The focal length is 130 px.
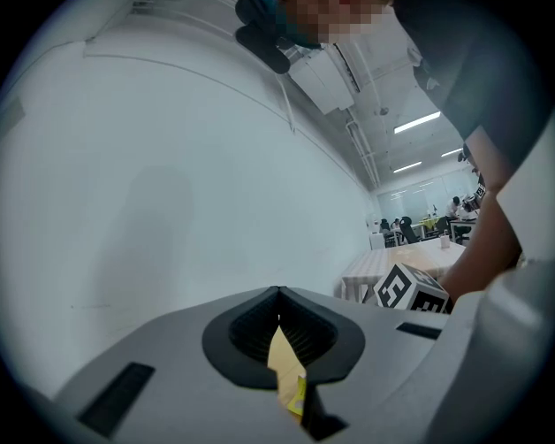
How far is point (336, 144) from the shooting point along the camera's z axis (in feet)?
8.649

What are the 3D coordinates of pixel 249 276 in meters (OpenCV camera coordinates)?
(-0.110, 0.216, 0.503)

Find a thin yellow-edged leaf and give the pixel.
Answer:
(285,370)

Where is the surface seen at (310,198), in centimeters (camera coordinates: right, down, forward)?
(25.8, -18.3, 101.1)

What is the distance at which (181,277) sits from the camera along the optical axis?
337mm

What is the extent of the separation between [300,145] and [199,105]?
894 mm

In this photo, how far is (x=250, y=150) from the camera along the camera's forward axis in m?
0.668

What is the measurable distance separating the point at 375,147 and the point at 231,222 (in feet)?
17.548

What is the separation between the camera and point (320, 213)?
3.520 feet

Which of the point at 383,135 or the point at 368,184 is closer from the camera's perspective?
the point at 383,135

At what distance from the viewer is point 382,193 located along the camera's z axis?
216.34 inches

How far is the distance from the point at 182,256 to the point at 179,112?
0.610 m

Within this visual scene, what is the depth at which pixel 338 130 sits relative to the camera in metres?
2.635

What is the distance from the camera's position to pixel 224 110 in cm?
59.4

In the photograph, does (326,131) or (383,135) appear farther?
(383,135)

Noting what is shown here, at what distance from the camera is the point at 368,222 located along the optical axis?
2.755m

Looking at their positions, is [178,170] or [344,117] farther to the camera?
[344,117]

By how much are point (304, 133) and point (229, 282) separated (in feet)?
5.061
